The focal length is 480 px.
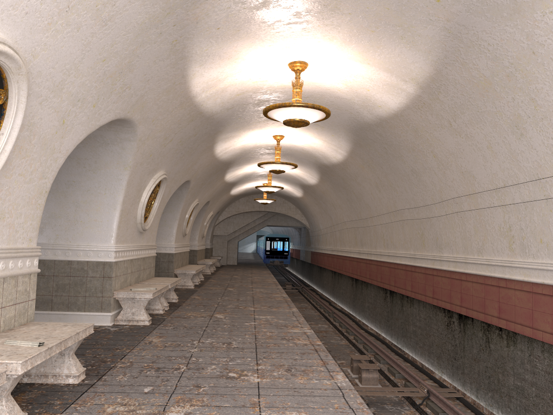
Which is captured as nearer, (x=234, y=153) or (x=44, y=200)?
(x=44, y=200)

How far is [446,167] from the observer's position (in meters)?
7.63

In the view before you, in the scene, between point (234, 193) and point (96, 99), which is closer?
point (96, 99)

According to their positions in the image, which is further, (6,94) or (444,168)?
(444,168)

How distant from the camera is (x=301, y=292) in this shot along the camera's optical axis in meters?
23.9

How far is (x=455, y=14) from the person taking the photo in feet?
15.8

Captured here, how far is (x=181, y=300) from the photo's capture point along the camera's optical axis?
10652 mm

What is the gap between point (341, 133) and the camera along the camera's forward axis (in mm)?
10284

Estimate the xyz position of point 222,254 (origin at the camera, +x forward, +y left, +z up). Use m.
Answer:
(27.54, 3.09, -2.72)

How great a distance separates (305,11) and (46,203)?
4.84m

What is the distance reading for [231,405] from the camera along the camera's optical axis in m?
3.93

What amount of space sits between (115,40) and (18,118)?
1238mm

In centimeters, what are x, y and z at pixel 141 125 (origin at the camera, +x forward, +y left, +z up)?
(657, 186, 112)

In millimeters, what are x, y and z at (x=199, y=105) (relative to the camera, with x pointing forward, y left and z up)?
(7690, 1244, 1643)

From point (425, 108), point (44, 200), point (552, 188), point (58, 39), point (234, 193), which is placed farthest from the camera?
point (234, 193)

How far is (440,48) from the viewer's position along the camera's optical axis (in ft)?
18.0

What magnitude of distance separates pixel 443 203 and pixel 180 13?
18.2 ft

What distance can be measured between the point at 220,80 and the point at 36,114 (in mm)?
3489

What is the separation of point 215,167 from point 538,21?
10112 mm

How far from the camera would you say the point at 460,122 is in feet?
21.3

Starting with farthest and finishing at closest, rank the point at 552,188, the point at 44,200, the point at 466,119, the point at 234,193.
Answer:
the point at 234,193 > the point at 466,119 > the point at 552,188 > the point at 44,200

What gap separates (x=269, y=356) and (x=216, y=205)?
52.1ft

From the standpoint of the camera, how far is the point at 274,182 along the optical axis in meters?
21.1
